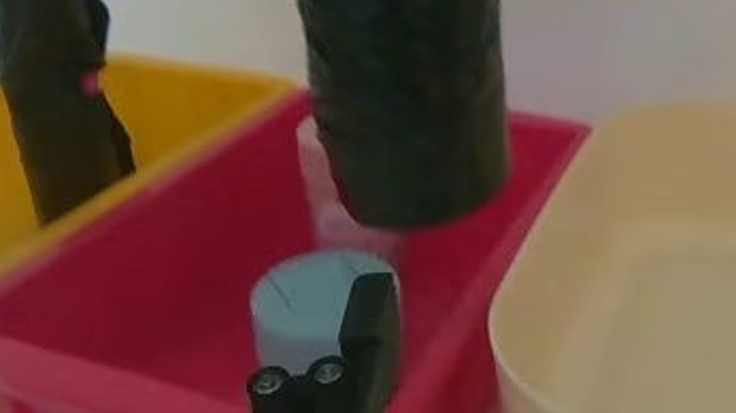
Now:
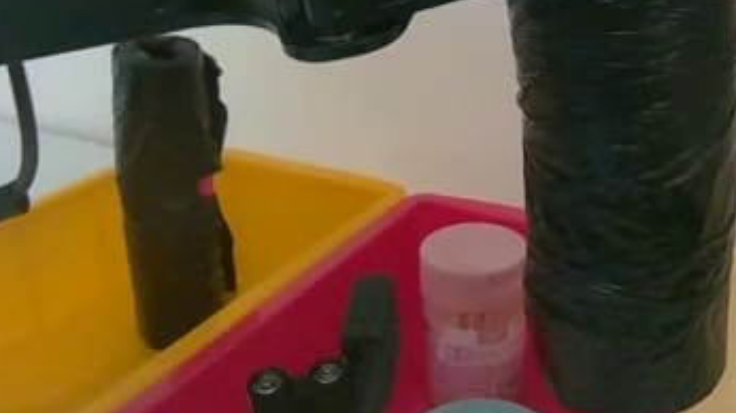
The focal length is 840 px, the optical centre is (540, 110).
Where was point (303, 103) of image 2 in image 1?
[200, 8]
